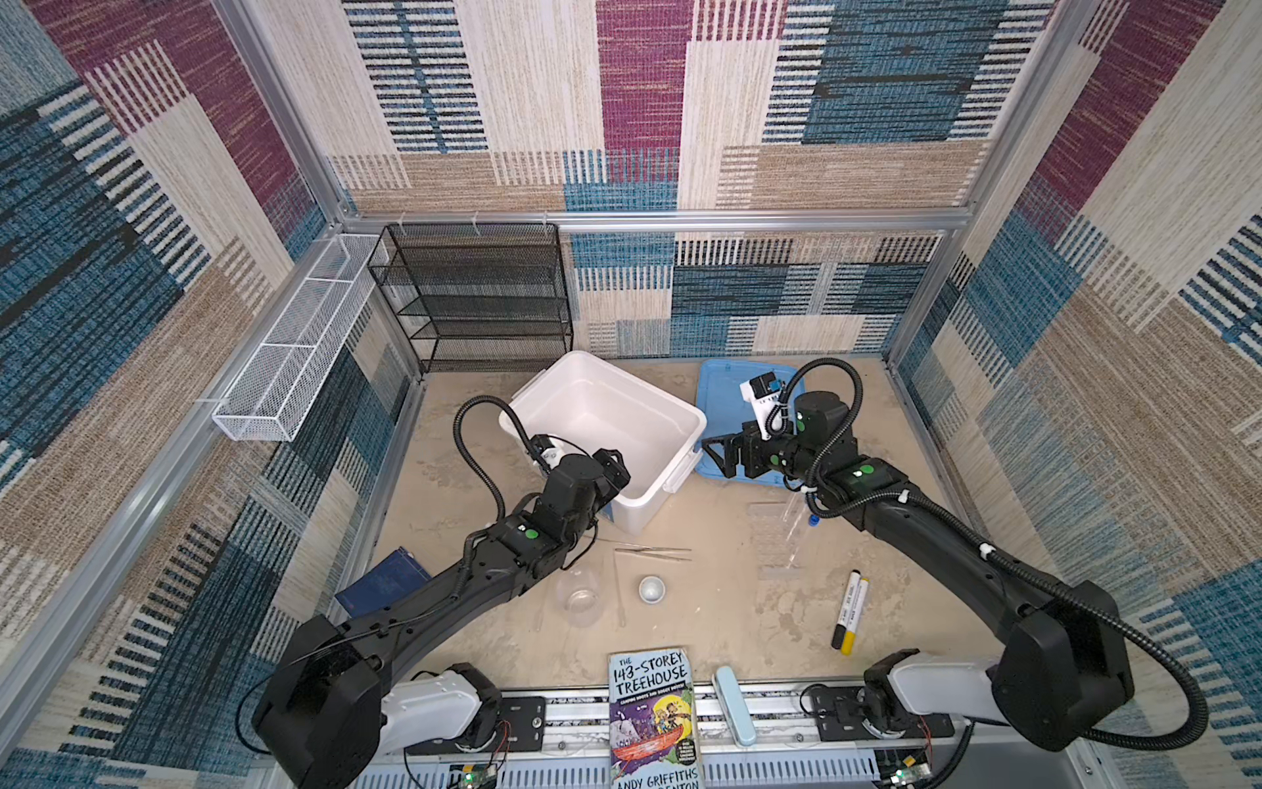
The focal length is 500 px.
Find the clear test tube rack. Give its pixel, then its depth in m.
(780, 551), 0.909 m
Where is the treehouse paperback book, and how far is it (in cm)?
(649, 682), 75.8 cm
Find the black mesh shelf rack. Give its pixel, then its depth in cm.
(449, 285), 110.6 cm
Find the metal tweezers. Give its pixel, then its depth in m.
(657, 551), 0.918 m
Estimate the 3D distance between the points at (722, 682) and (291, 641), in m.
0.568
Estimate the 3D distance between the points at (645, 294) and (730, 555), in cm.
59.8
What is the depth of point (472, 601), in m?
0.516
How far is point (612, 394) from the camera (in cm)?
100.7
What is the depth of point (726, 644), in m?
0.818
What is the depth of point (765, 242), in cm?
104.8
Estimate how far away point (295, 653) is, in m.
0.416
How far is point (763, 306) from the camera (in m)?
1.174
